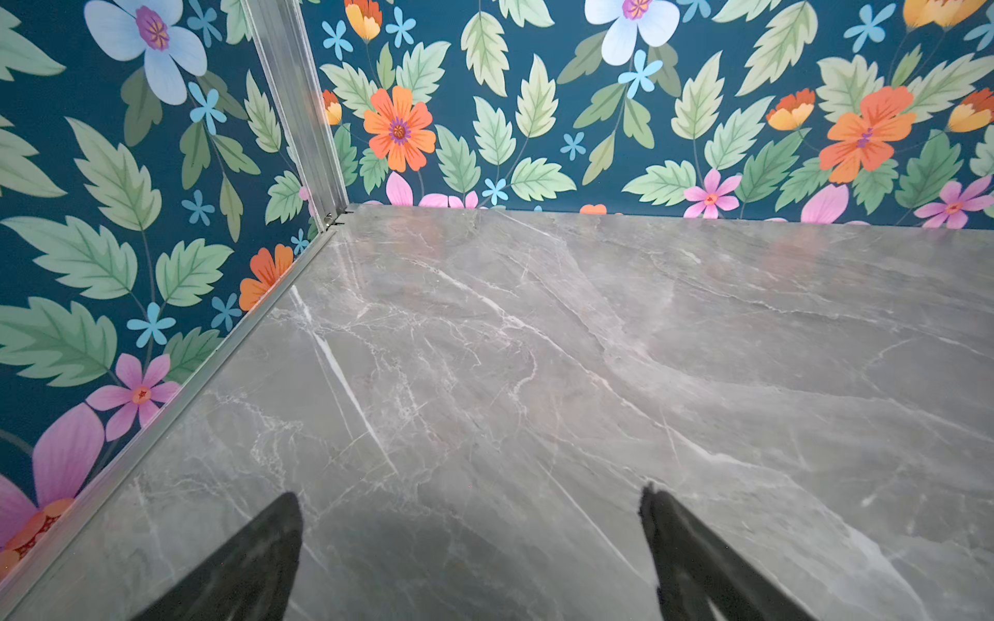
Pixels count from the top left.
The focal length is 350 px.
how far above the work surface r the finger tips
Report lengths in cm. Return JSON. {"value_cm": 8.6}
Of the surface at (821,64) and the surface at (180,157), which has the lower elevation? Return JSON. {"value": "surface at (180,157)"}
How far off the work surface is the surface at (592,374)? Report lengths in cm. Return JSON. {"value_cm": 0.0}
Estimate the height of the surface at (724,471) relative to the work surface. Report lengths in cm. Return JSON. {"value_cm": 0.0}
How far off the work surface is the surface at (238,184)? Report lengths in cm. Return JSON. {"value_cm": 5.5}
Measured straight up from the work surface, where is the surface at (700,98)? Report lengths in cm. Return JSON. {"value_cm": 10.1}
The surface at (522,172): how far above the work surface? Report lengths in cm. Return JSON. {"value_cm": 2.7}
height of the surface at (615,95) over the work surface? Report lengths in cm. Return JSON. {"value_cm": 10.5}
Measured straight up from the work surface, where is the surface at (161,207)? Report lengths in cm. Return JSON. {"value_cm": 7.0}
